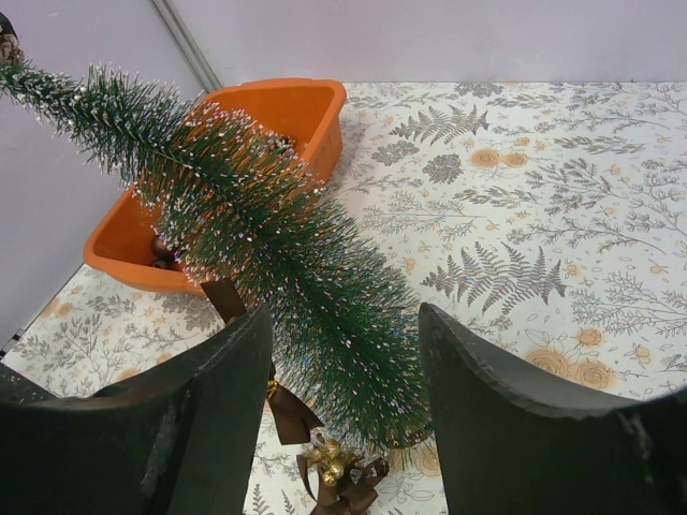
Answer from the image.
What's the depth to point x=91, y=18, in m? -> 0.734 meters.
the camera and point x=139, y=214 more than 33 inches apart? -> No.
